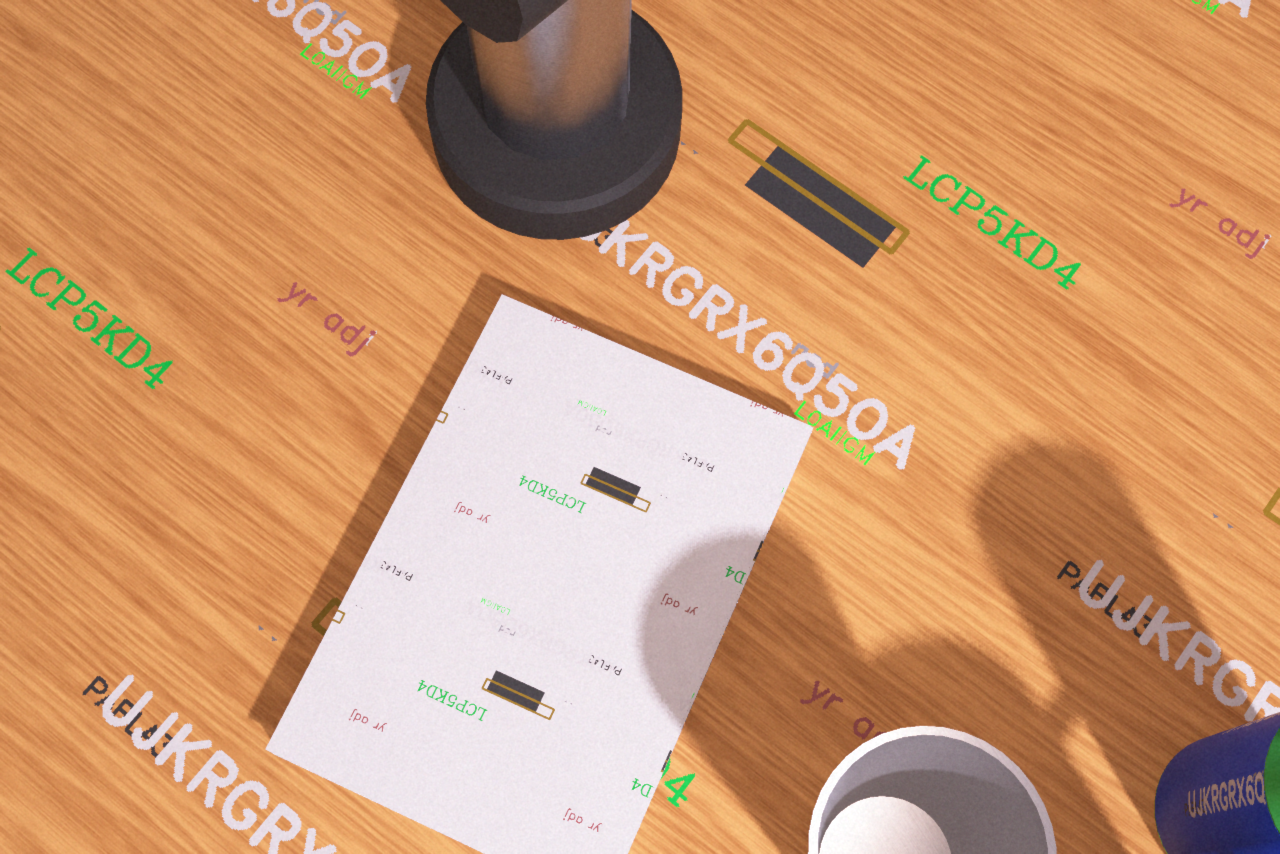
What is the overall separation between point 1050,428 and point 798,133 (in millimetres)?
182

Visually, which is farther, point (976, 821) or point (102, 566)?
point (102, 566)

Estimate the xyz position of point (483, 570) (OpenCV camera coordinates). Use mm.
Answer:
(-66, 60, 653)

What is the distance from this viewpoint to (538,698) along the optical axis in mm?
637

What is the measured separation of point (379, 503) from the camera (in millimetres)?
677

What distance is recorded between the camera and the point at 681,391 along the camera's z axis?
68.0 cm

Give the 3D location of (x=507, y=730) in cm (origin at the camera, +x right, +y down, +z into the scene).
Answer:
(-5.4, 12.3, 63.3)

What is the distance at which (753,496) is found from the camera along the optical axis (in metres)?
0.665

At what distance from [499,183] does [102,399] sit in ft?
0.658

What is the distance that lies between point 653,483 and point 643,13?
0.798ft

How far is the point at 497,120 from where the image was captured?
2.229 feet

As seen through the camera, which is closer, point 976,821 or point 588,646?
point 976,821

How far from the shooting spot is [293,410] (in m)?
0.690

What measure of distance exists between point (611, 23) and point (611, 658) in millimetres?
256

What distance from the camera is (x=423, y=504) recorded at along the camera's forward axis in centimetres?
66.2

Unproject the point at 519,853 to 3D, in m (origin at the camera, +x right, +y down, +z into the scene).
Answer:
(-0.048, 0.169, 0.617)

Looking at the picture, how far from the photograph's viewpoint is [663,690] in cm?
63.9

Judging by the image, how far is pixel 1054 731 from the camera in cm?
65.1

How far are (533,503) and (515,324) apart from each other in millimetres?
83

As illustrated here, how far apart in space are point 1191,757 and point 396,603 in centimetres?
32.7

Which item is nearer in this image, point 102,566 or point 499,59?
point 499,59
